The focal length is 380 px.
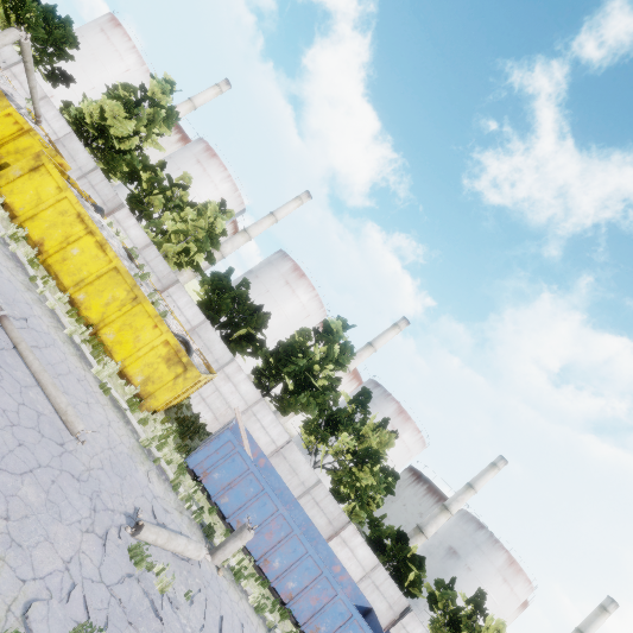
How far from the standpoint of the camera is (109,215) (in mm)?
22874

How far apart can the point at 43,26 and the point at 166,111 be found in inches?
414

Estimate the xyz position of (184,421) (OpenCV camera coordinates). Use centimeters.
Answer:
(-637, 502, 1810)

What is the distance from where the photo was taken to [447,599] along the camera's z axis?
2634 cm

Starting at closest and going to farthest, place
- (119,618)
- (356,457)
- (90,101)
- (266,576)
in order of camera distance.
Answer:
(119,618) → (266,576) → (356,457) → (90,101)

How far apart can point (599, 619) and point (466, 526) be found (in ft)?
67.0

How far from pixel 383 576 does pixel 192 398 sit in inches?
590

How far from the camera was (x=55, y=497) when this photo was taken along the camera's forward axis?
7.51 metres

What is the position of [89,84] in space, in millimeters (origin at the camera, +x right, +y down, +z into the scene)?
(-34251, -34830, 56498)

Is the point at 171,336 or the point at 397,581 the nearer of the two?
the point at 171,336

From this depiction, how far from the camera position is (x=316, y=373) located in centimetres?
2517

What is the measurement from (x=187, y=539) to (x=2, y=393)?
19.7ft

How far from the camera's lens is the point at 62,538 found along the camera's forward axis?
698 centimetres

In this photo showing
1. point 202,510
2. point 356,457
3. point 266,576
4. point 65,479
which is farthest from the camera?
point 356,457

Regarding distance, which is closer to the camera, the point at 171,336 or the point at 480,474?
the point at 171,336

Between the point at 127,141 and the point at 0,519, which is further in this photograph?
the point at 127,141

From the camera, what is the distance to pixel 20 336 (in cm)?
963

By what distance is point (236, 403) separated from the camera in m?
22.3

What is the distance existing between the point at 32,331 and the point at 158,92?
22.8 m

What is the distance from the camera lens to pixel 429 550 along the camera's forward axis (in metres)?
56.6

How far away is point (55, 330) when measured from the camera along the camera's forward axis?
12.4 metres

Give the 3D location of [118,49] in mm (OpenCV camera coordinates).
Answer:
(-29946, -40169, 56574)

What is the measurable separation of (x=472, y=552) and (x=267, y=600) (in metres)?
52.6
